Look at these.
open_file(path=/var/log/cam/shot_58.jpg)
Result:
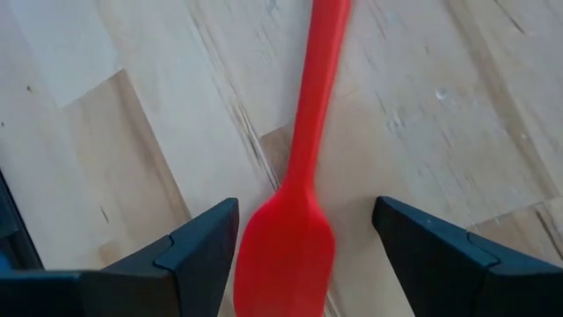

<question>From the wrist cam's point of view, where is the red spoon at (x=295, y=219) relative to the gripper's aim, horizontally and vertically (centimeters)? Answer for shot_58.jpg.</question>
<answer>left: 0.8 / down: 0.3</answer>
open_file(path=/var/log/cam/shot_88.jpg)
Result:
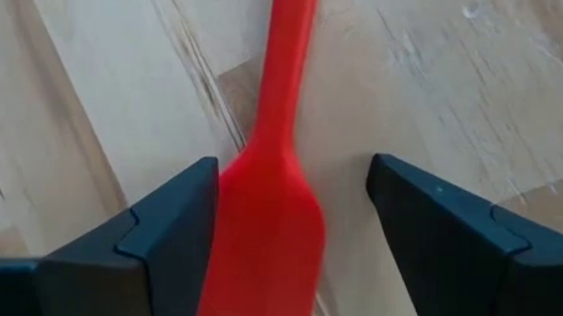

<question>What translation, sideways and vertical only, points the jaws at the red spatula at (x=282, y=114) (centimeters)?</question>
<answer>left: 0.7 / up: 1.8</answer>
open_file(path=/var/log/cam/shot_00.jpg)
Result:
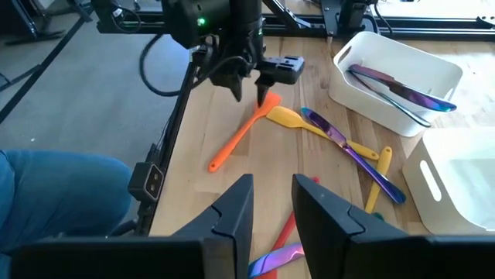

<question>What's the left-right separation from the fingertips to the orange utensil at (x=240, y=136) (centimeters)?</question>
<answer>left: 3.3</answer>
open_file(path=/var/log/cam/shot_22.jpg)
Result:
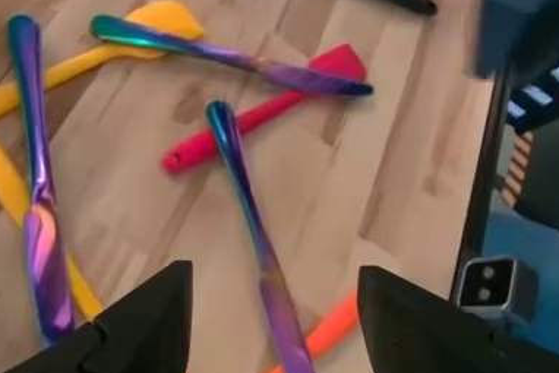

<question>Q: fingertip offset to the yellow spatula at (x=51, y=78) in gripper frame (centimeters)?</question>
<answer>left: 12.4 / up: 3.0 / forward: 21.1</answer>
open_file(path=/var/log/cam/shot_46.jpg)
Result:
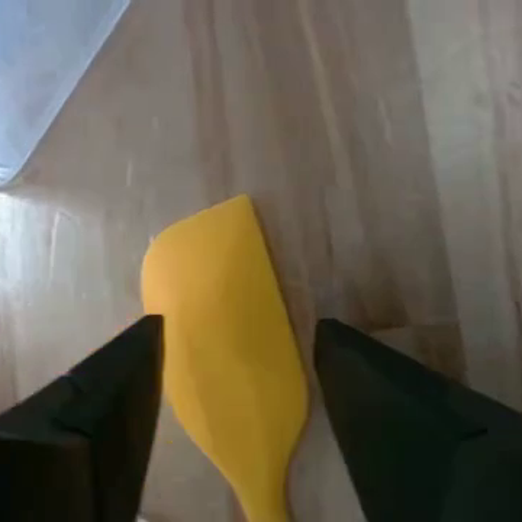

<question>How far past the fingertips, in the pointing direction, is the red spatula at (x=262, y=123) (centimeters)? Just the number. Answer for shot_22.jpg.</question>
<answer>25.9</answer>
